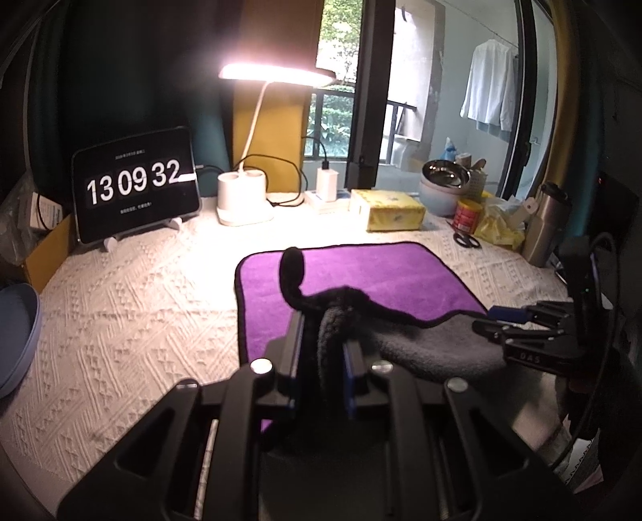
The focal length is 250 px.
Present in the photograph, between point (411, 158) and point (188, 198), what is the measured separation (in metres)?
2.201

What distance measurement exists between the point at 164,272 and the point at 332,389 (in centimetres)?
27.7

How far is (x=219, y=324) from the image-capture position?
228 mm

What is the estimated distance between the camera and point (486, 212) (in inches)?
16.94

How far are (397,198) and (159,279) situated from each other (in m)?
0.414

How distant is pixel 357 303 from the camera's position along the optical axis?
117 millimetres

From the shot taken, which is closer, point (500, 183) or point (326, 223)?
point (326, 223)

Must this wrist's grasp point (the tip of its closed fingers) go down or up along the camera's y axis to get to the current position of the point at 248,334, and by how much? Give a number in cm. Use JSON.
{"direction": "down", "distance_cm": 3.6}

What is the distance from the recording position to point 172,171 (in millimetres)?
371

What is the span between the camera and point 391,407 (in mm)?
59

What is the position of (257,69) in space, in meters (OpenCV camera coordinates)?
(-0.075, -0.232, 0.227)

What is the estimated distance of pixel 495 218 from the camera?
0.420 m

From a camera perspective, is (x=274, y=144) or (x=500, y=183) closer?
(x=274, y=144)

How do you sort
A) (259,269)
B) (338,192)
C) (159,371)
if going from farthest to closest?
(338,192), (259,269), (159,371)

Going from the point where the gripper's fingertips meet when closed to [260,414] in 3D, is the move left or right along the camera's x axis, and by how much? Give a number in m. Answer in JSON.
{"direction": "left", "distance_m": 0.018}

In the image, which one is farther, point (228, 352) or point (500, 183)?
point (500, 183)

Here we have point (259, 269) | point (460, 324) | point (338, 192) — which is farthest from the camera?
point (338, 192)

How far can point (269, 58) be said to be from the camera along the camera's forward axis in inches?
12.12

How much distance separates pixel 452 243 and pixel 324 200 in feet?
0.863

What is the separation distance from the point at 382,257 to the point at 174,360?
11.69 inches

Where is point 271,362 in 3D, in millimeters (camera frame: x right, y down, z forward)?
(-17, 37, 82)

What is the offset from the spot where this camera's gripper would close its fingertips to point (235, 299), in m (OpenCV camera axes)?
(-0.093, 0.010, 0.129)

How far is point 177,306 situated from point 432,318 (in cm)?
28.6

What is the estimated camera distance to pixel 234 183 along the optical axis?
0.405m

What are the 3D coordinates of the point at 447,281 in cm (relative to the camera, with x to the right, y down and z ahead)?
(18.0, 3.1, 31.1)

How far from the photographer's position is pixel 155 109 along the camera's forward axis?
0.324 m

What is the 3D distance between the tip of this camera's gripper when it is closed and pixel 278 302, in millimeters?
136
